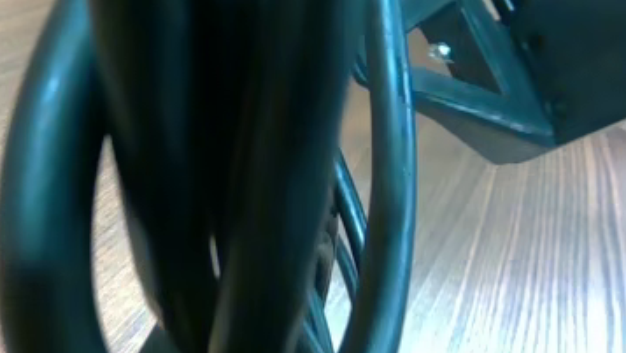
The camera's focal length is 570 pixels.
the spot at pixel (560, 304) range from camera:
51.4 cm
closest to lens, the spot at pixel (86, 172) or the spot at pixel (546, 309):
the spot at pixel (86, 172)
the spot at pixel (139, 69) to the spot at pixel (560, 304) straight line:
52.2 cm
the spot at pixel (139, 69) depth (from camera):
5.3 cm
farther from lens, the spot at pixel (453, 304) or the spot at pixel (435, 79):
the spot at pixel (453, 304)
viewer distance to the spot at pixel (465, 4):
18.4 cm
